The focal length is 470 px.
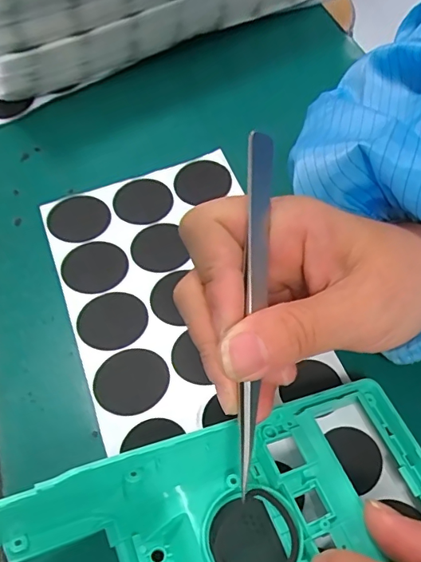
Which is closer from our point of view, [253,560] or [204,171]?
[253,560]

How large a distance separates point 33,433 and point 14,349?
4.8cm

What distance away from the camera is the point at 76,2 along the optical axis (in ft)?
1.073

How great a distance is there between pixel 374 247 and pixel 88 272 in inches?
6.41

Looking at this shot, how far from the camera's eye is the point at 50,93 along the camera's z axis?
1.188ft

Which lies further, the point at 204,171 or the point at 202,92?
the point at 202,92

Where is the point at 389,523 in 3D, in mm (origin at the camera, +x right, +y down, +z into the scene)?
(62, 84, 146)

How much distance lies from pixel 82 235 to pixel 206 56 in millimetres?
196

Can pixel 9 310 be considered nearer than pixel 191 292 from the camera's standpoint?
No

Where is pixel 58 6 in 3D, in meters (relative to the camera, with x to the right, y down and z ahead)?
(-0.087, -0.160, 0.323)

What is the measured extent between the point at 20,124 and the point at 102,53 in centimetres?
7.4

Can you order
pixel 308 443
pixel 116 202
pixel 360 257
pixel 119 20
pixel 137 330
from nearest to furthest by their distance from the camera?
1. pixel 360 257
2. pixel 308 443
3. pixel 137 330
4. pixel 116 202
5. pixel 119 20

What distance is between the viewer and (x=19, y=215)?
303 millimetres

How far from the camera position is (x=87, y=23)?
13.37 inches

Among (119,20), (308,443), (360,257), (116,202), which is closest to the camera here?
(360,257)

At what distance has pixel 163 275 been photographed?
26.3cm

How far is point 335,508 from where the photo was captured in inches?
6.45

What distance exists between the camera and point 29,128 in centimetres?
35.1

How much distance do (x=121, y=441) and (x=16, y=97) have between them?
253mm

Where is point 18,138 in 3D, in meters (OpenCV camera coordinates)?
(-0.121, -0.089, 0.344)

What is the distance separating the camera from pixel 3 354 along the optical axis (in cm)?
24.4

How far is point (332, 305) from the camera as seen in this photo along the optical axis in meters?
0.148

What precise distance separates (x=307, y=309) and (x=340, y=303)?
0.011m
